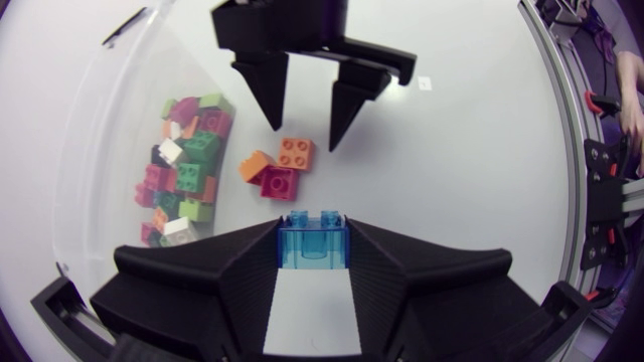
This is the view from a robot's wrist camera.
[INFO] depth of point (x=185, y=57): 18.1 cm
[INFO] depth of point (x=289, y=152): 23.4 cm
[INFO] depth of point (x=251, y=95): 28.9 cm
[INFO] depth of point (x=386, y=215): 21.3 cm
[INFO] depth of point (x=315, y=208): 23.3 cm
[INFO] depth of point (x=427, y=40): 24.0 cm
